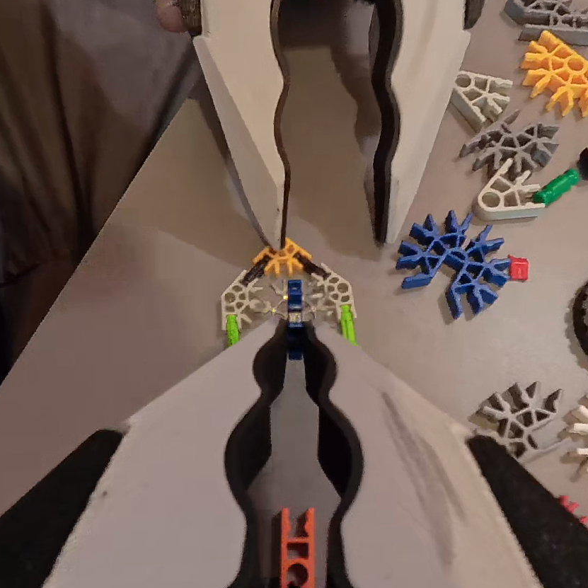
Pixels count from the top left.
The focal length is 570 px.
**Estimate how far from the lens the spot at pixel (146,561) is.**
69 millimetres

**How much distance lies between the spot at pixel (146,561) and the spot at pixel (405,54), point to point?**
155 millimetres

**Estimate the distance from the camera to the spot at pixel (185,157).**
221 millimetres

